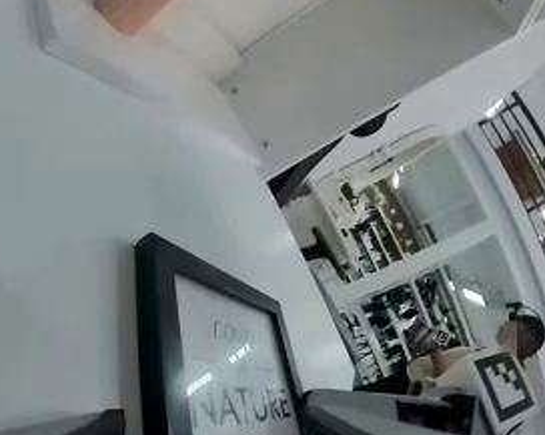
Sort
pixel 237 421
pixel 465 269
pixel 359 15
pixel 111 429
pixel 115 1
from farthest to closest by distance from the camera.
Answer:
1. pixel 465 269
2. pixel 359 15
3. pixel 115 1
4. pixel 237 421
5. pixel 111 429

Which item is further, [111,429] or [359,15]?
[359,15]

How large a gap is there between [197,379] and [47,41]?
24.2 centimetres

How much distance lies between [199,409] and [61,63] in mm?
244

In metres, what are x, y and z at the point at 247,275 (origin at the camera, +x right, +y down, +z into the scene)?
(-0.022, 0.053, 0.273)

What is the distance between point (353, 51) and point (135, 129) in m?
0.430

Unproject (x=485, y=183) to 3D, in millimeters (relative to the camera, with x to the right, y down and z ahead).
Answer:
(2693, -485, 3578)

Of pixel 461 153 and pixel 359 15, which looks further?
pixel 461 153

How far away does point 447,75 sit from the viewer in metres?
0.466

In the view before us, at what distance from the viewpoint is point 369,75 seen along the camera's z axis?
0.491 meters

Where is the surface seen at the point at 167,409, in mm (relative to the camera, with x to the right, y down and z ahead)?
(-41, 78, 102)

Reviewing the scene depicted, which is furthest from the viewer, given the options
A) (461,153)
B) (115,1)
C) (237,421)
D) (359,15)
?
(461,153)

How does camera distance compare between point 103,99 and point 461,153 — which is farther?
point 461,153

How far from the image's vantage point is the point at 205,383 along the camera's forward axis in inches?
5.30

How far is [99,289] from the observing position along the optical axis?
0.390 feet

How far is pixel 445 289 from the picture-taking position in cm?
394.5

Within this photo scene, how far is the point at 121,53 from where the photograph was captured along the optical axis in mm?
245

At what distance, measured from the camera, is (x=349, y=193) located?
1.683 meters

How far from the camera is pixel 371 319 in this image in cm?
387.7

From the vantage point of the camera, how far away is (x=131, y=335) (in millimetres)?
122

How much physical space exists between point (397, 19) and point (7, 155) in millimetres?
592

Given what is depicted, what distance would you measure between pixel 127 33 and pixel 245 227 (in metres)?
0.247

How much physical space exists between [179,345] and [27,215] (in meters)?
0.092
